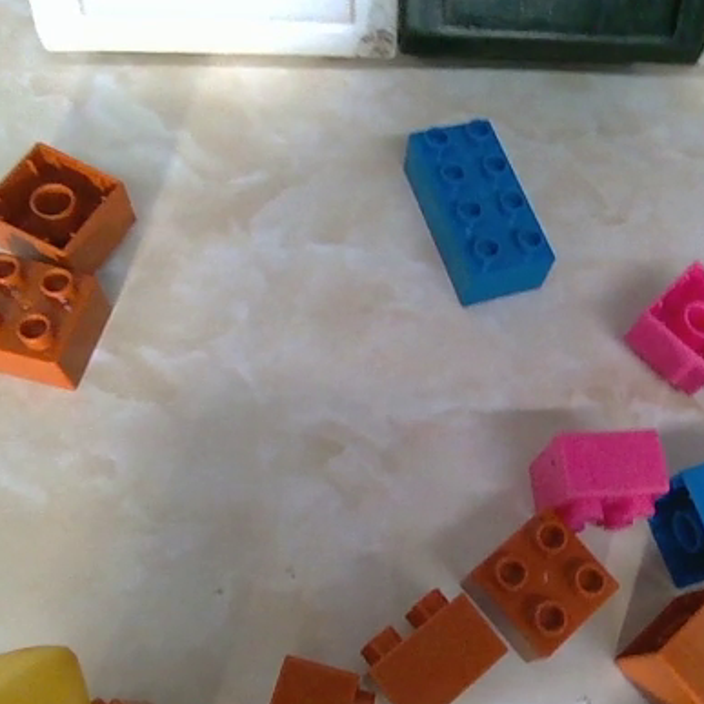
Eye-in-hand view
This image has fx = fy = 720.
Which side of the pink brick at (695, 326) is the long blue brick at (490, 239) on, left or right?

left

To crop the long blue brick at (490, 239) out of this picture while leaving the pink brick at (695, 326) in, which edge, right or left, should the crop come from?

left

